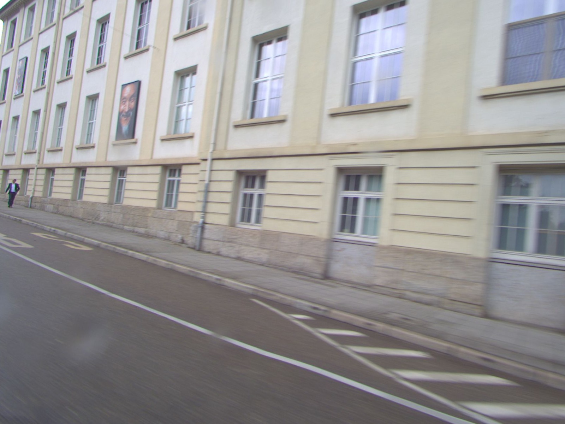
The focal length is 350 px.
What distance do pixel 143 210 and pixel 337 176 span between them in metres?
10.5

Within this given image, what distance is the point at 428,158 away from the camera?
8.57 metres

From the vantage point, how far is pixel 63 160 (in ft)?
76.5

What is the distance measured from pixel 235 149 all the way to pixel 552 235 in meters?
9.69

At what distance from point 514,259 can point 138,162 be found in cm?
1603

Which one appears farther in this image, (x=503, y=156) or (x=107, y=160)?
(x=107, y=160)

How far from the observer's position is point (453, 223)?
8057 millimetres

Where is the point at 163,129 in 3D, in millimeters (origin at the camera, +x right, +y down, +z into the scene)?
(-5671, -3759, 16847)

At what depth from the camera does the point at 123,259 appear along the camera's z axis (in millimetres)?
9996

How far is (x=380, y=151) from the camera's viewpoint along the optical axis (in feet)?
30.5

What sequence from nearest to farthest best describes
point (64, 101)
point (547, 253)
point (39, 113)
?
point (547, 253), point (64, 101), point (39, 113)

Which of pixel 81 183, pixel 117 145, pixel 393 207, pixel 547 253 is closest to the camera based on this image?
pixel 547 253

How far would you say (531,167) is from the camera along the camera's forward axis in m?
7.46

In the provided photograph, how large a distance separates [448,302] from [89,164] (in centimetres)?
2025

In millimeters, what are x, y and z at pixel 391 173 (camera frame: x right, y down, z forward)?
(2848, -959, 9086)

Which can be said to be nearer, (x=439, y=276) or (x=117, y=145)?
(x=439, y=276)

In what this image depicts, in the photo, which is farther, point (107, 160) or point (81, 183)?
point (81, 183)

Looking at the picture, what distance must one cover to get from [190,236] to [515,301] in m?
10.6

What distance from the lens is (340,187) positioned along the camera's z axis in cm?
1033

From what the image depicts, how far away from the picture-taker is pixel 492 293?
25.1 ft

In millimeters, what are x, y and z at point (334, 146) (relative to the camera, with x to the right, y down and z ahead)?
(1497, -1810, 10128)

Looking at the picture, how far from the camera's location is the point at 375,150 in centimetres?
936

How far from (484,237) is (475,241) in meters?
0.20
